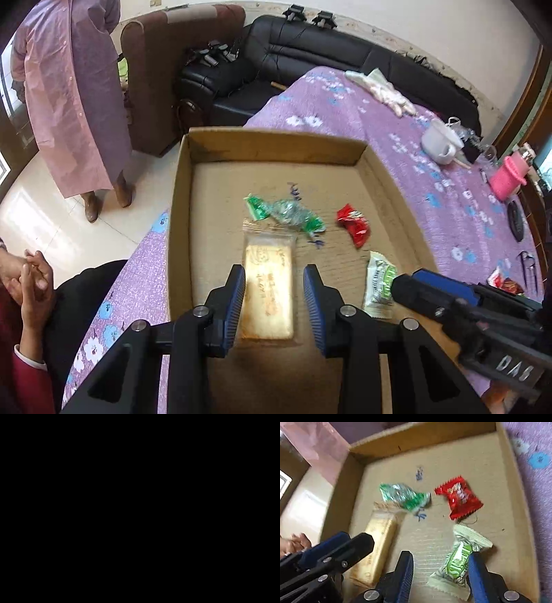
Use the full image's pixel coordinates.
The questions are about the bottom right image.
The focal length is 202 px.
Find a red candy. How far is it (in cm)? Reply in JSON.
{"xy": [458, 496], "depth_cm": 17.9}
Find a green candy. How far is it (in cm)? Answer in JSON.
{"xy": [403, 496], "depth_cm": 20.1}
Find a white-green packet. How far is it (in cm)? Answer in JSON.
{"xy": [458, 561], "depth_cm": 14.5}
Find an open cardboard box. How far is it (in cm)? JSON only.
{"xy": [517, 481], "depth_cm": 14.7}
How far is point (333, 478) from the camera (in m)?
1.053
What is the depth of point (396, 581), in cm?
8.9
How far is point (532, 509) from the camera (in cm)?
16.4
